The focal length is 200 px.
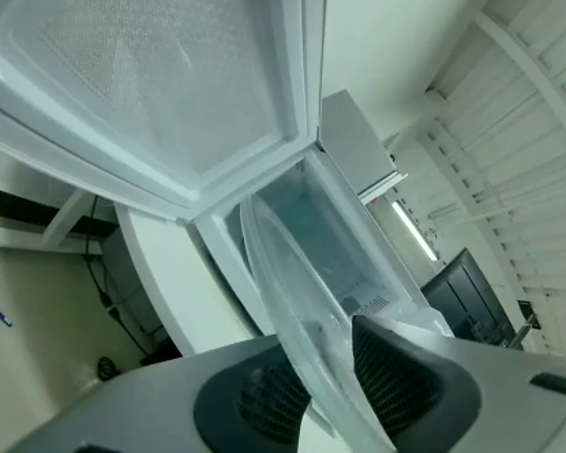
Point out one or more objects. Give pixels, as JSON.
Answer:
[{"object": "door", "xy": [128, 27]}]

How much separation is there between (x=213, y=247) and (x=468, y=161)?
268.3 centimetres

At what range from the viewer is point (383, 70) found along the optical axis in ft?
3.276

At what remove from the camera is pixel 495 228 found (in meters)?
1.709

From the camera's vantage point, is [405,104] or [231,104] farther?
[405,104]

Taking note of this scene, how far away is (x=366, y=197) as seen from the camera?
2.964ft

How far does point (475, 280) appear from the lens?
2.863 feet

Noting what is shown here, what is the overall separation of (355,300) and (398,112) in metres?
1.872

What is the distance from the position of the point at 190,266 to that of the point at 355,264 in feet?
1.368

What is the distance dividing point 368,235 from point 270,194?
0.843ft

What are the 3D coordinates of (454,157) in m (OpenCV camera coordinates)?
(2.005, -0.854, 1.837)

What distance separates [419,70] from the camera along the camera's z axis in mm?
1133

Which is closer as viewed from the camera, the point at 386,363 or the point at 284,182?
the point at 386,363

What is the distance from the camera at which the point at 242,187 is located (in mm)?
329

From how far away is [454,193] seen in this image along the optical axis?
197.2 cm

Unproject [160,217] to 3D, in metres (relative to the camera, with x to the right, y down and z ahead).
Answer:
(-0.173, -0.012, 0.283)

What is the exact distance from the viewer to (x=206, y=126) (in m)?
0.202

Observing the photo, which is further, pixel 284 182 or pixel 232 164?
pixel 284 182
